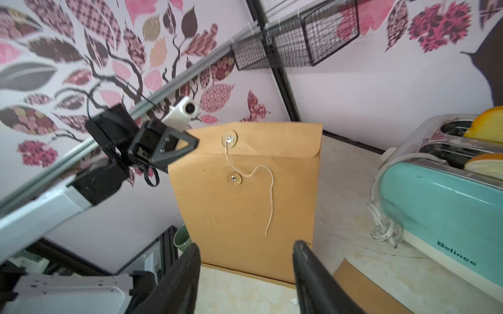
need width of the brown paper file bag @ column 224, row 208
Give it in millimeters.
The width across the brown paper file bag @ column 224, row 208 works out to 222 mm.
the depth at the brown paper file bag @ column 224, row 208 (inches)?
The camera sees the brown paper file bag @ column 224, row 208 at a depth of 11.0 in.
